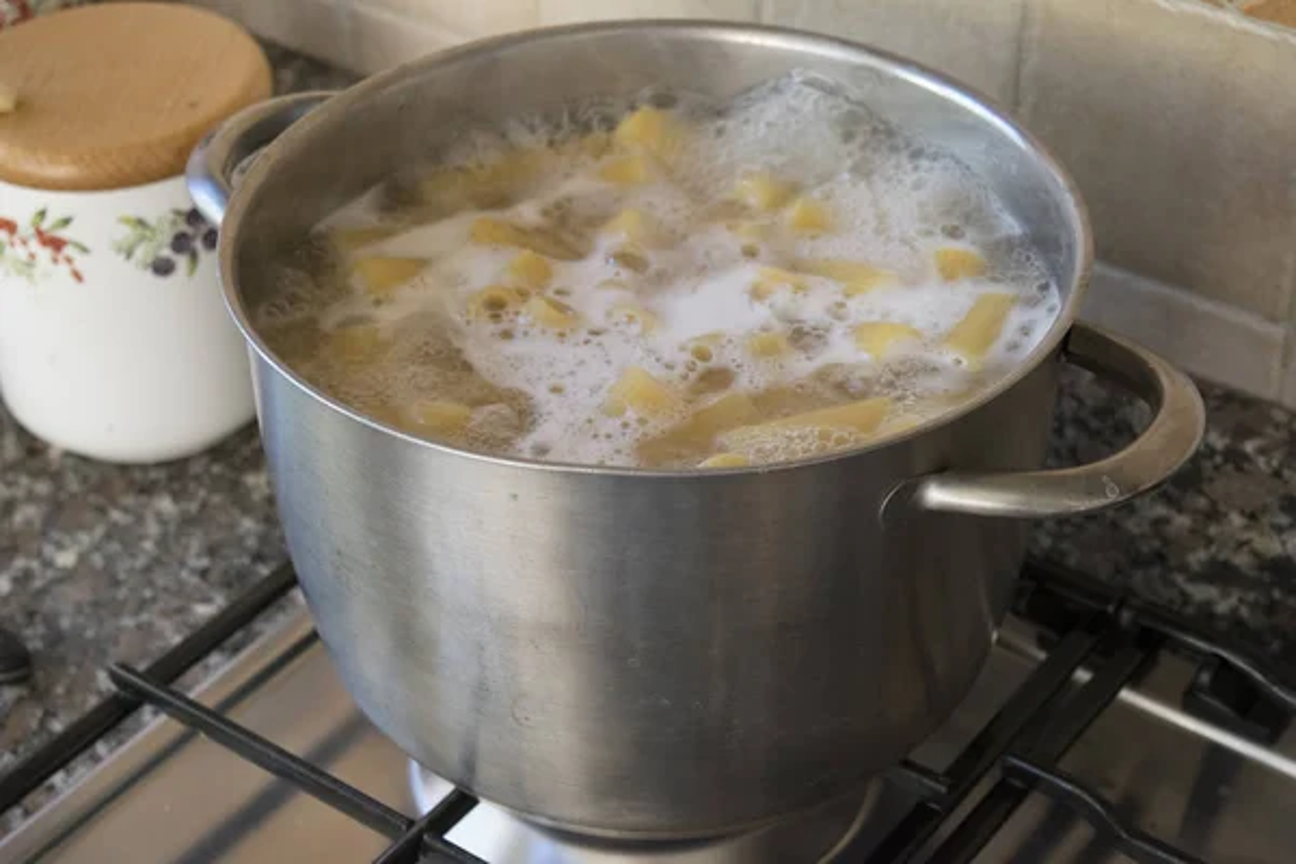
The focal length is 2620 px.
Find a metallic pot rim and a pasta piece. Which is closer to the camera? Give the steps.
Metallic pot rim: pixel (713, 33), depth ≈ 83.0 cm
Pasta piece: pixel (808, 433), depth ≈ 72.8 cm
Depths: 72.8 < 83.0
Closer to the camera: pasta piece
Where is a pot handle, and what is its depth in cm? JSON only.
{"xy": [1096, 476], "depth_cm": 65.7}
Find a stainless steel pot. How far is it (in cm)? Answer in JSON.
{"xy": [657, 567], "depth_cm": 65.6}
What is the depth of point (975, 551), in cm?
70.5
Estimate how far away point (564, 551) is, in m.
0.655
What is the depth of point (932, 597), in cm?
70.0
